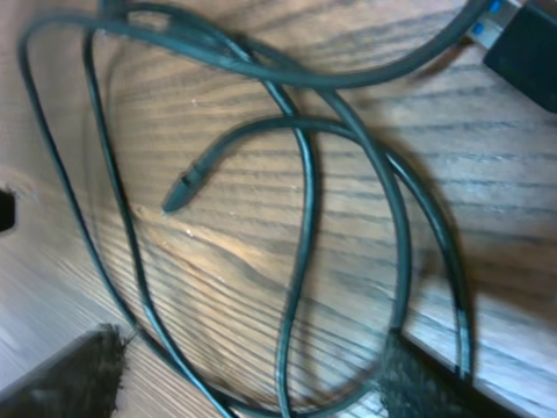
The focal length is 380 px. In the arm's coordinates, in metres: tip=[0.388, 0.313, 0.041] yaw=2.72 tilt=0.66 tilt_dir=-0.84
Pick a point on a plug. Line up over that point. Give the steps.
Plug: pixel (556, 56)
Going straight down, the gripper lands at: (336, 286)
Error right in the image: about 0.053 m
Error up in the image: about 0.069 m
Image right, in the arm's axes = (cos(yaw), sin(yaw)) = (cos(2.72), sin(2.72)) = (-0.912, 0.409)
Image up, in the arm's axes = (-sin(yaw), cos(yaw)) = (-0.409, -0.912)
Move = error right * image right + error up * image up = 0.053 * (-0.912, 0.409) + 0.069 * (-0.409, -0.912) = (-0.077, -0.041) m
New position = tip + move = (0.388, 0.313) + (-0.077, -0.041) = (0.311, 0.272) m
Distance to move = sqrt((-0.077)^2 + (-0.041)^2) = 0.087 m
Lined up to begin with (within 0.02 m)? 0.087 >= 0.02, so no
